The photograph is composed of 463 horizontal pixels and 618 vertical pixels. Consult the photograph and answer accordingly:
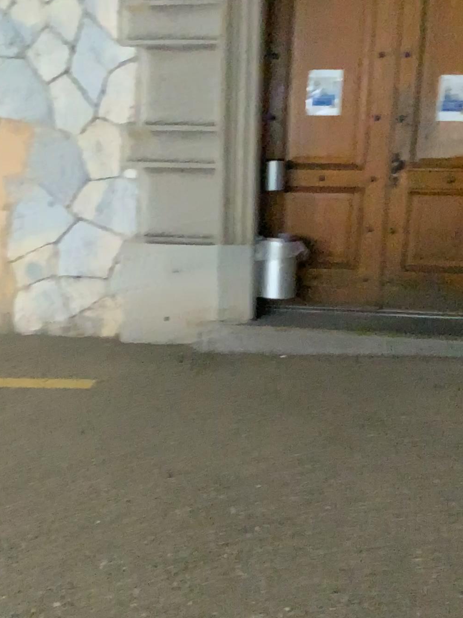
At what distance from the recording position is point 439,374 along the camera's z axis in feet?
15.0

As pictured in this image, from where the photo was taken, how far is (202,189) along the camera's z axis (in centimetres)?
497

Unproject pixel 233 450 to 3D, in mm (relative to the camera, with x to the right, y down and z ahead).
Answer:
(11, 683, 3581)

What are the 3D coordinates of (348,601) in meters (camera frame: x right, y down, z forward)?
(0.39, 0.96, 2.48)

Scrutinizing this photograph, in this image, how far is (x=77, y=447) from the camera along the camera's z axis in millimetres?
3623

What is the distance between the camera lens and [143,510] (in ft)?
9.99

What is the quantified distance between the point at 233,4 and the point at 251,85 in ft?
1.64

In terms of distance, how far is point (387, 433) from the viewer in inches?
147

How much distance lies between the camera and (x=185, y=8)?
4.77m

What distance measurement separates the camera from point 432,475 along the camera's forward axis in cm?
332

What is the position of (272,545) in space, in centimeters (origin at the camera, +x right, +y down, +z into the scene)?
(15, 88, 280)

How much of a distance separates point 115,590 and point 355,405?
1958 mm

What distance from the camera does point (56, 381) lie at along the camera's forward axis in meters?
4.53

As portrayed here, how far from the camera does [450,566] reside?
2673mm
